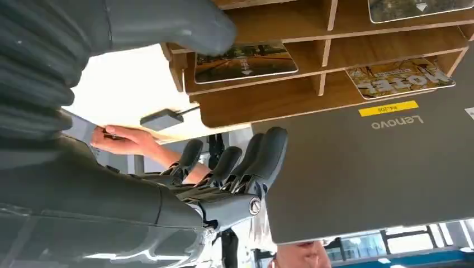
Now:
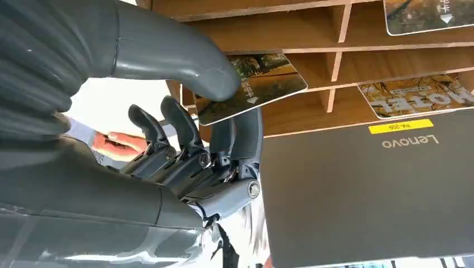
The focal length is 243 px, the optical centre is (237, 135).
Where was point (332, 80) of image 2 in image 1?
[323, 65]
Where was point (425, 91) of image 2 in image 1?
[405, 73]
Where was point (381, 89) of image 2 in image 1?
[366, 73]
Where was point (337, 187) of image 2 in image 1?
[330, 166]
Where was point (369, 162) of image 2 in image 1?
[359, 143]
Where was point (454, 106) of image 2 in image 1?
[429, 86]
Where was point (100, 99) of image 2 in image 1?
[99, 92]
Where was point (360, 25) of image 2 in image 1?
[347, 15]
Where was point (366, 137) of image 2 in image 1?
[357, 119]
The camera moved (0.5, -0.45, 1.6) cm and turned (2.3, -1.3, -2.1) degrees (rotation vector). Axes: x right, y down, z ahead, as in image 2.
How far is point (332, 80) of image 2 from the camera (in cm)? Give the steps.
In image 1: (323, 65)
Lens distortion: small
With the camera's turn undone = (323, 65) rotated by (-2.3, 1.3, 2.1) degrees = (331, 78)
Disparity in y = 78 - 80 = -2 px, too small to triangulate
Depth ≈ 15.5 cm
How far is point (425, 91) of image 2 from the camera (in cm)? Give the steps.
In image 1: (405, 73)
Lens distortion: small
With the camera's turn undone = (405, 73) rotated by (-2.3, 1.3, 2.1) degrees = (414, 89)
Disparity in x = 414 - 425 = -11 px
Pixels from centre = 414 - 237 = 177 px
Depth = (focal length * move right - pixels from centre * move ahead) / disparity = (243 * 0.5 - 177 * 1.6) / (-11) = (121.5 - 283.2) / (-11) = -161.7 / (-11) = 14.7 cm
